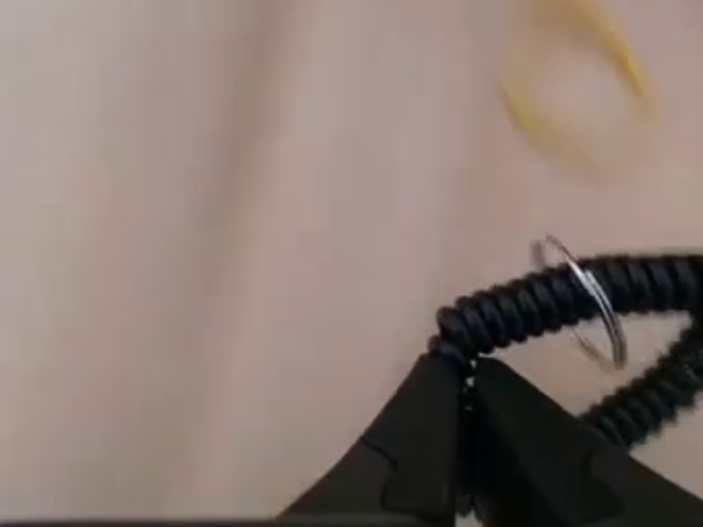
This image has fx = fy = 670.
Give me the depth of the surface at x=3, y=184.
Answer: 0.169 m
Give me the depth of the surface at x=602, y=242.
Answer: 0.147 m
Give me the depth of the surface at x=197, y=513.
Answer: 0.144 m
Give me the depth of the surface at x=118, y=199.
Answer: 0.164 m
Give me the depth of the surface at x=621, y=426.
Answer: 0.106 m
